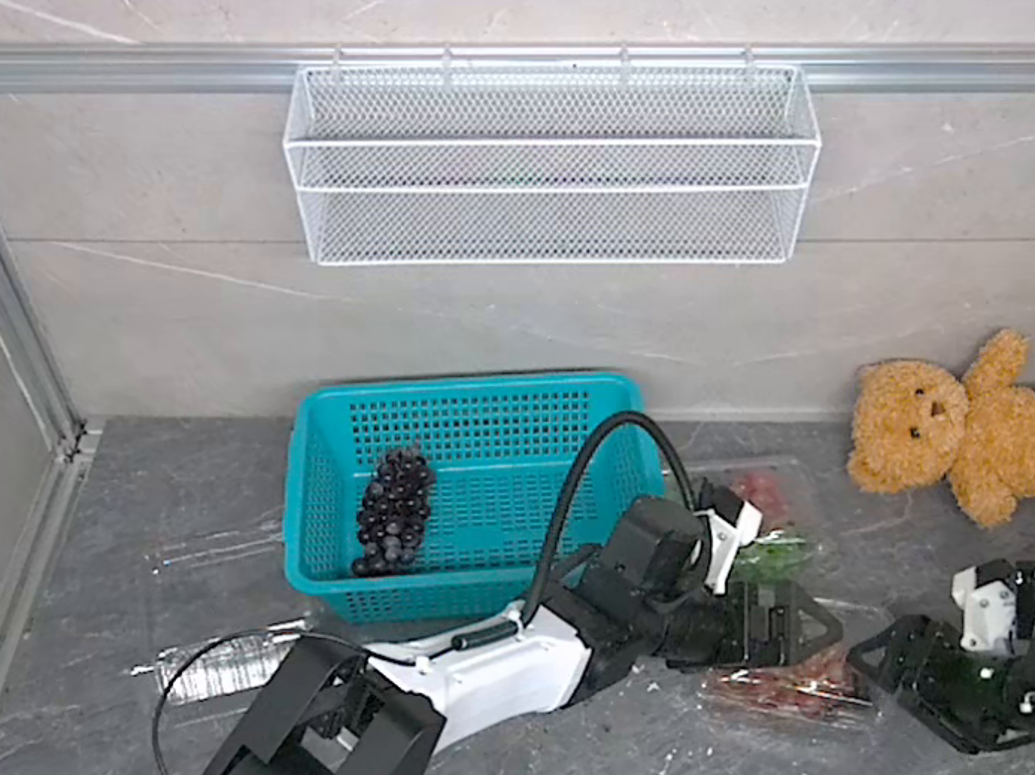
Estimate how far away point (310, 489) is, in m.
1.063
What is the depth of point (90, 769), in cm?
96.7
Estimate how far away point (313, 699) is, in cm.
57.0
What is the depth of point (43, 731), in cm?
99.2
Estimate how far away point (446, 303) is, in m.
1.154
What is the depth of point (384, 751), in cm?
54.9
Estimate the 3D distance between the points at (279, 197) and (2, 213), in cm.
35.4
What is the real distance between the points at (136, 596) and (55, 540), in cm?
16.0
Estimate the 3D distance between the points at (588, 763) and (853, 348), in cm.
55.5
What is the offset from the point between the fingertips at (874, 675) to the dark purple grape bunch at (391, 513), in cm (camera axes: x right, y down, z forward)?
-44.2, -14.2, 16.0
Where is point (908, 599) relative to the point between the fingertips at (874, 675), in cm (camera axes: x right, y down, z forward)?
7.4, -5.6, 12.8
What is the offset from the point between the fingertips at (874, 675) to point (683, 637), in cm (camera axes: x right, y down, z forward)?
-18.3, -4.7, -12.0
